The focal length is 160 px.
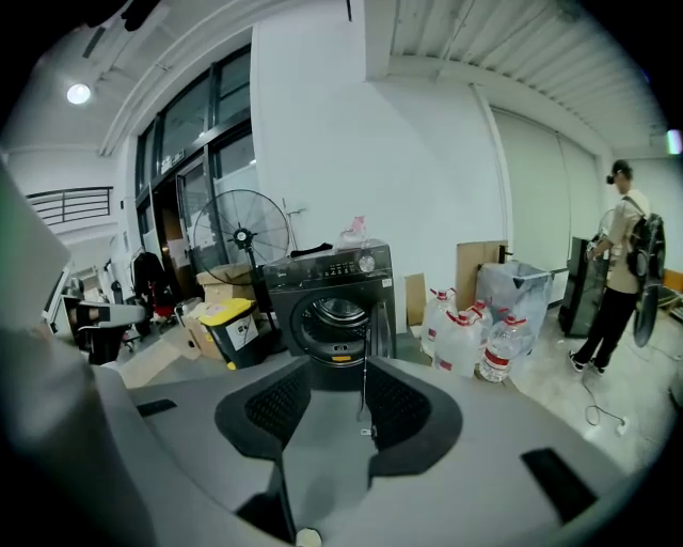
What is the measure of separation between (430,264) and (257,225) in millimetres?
1638

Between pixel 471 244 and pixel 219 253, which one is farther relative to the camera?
pixel 219 253

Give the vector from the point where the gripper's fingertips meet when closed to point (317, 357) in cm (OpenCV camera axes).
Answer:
(-10.3, 39.5, 74.8)

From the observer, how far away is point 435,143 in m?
1.043

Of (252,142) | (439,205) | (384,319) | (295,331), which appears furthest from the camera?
(252,142)

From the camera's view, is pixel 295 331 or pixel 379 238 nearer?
pixel 295 331

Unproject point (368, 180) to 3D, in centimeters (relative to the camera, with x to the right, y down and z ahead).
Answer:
(26.3, -81.7, 121.6)

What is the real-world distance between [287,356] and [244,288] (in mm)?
882

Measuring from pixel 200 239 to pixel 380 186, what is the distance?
244.8 cm

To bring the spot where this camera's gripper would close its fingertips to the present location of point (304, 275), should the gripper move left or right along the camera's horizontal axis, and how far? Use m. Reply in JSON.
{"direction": "left", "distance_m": 0.135}

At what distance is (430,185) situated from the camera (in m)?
1.156

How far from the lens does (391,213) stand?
4.153 ft

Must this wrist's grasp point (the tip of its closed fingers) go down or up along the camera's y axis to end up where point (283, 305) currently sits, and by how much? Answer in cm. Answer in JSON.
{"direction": "down", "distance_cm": 8.1}

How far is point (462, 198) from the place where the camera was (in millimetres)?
1139

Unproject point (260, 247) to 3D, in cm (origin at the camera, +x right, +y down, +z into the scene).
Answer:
(-76.2, -30.6, 151.6)

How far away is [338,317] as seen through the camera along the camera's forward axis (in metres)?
1.092

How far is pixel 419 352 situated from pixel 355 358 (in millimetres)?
645

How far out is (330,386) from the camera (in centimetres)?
90.2

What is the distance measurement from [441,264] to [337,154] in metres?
1.330

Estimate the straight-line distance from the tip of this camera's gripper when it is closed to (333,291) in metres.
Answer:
0.590

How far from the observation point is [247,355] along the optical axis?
1.123m

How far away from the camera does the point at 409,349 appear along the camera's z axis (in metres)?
1.162

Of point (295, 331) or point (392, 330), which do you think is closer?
point (392, 330)

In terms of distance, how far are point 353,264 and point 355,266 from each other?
0.012m

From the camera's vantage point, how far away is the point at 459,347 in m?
0.711

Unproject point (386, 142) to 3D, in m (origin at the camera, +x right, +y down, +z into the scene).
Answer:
(0.422, -1.148, 1.104)

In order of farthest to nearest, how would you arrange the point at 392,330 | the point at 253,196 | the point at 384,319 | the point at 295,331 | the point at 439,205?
1. the point at 253,196
2. the point at 439,205
3. the point at 295,331
4. the point at 392,330
5. the point at 384,319
